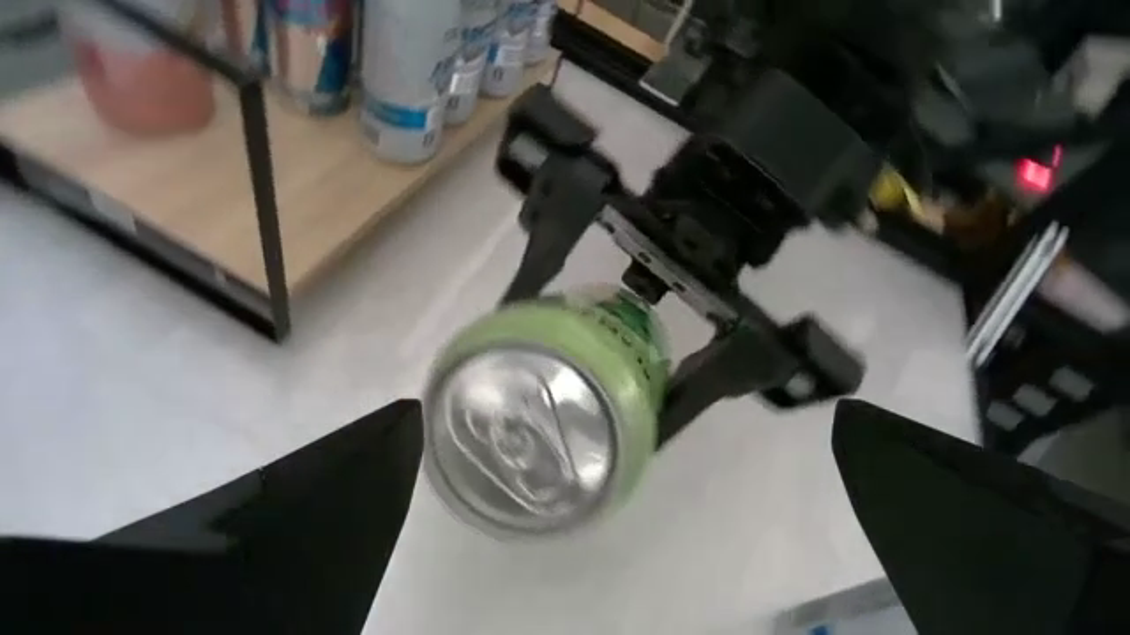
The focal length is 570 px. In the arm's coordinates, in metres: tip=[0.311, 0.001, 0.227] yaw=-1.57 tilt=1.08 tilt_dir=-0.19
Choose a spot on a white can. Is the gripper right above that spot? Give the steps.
White can: pixel (410, 25)
Going straight down, the gripper lands at: (568, 487)
Error right in the image ≈ -0.081 m
Error up in the image ≈ 0.275 m
Image right, in the arm's axes = (cos(yaw), sin(yaw)) = (cos(-1.57), sin(-1.57)) = (0.001, -1.000)
Image up, in the arm's axes = (-sin(yaw), cos(yaw)) = (1.000, 0.001)
Move = error right × image right + error up × image up = -0.081 × (0.001, -1.000) + 0.275 × (1.000, 0.001) = (0.275, 0.081) m
New position = tip + move = (0.311, 0.001) + (0.275, 0.081) = (0.586, 0.082) m
Distance to move = √(0.275² + 0.081²) = 0.287 m
Lined up (within 0.02 m)? 0.287 ≥ 0.02, so no
